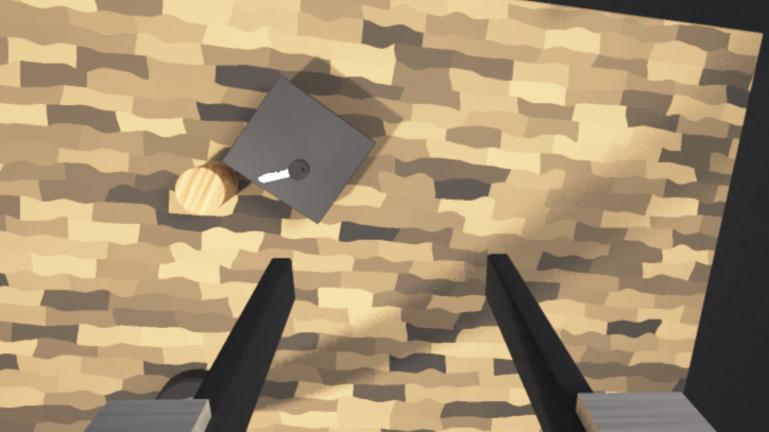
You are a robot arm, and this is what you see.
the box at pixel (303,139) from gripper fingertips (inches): 11.7
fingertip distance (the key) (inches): 11.6
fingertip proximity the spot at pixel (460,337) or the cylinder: cylinder
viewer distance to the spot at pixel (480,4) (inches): 18.2
